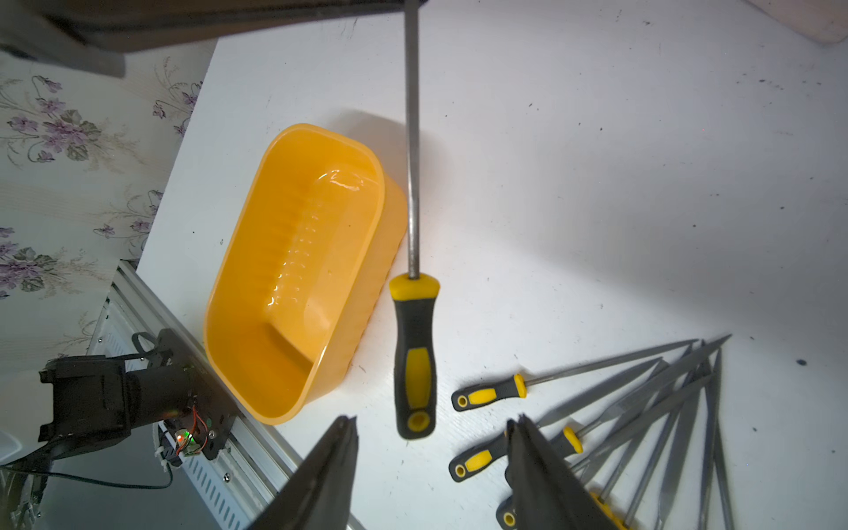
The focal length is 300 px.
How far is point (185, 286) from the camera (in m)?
0.448
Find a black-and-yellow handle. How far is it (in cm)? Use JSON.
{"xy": [475, 396], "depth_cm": 23.9}
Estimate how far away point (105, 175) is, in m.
0.486
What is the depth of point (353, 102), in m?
0.350
